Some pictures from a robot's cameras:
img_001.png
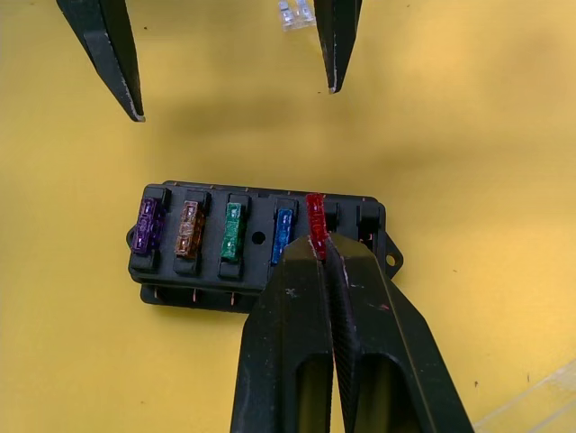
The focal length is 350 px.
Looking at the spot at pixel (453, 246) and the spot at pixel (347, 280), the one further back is the spot at pixel (453, 246).
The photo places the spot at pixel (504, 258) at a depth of 14.5 cm.
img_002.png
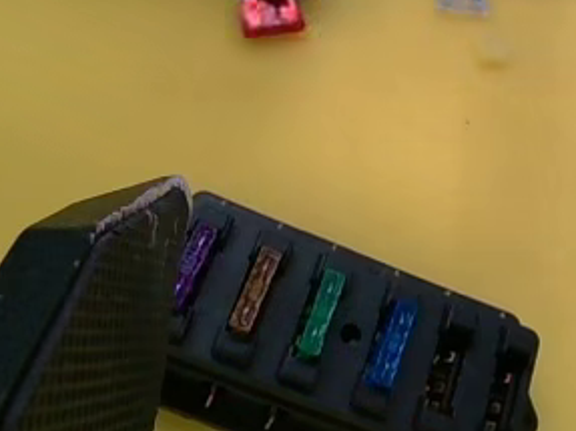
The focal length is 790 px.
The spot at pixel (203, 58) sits 22.0 cm from the camera.
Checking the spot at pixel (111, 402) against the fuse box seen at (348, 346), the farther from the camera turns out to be the fuse box seen at (348, 346).
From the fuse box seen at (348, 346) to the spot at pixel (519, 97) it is 10.3 cm.
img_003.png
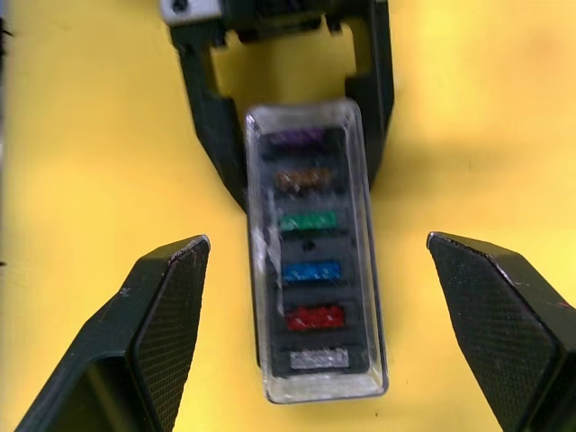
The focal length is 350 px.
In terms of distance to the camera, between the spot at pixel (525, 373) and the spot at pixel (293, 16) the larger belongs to the spot at pixel (293, 16).
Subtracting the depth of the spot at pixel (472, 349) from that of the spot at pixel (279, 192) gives 4.3 cm.
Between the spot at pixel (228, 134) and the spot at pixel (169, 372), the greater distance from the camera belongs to the spot at pixel (228, 134).
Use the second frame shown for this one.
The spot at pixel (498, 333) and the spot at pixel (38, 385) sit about 14.4 cm from each other.
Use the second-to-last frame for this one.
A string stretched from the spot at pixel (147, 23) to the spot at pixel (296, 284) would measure 8.7 cm.
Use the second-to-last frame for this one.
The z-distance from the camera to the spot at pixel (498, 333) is 18.9 cm.
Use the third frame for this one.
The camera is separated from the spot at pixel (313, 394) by 11.7 cm.
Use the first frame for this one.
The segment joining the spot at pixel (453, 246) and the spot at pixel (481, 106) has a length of 7.2 cm.
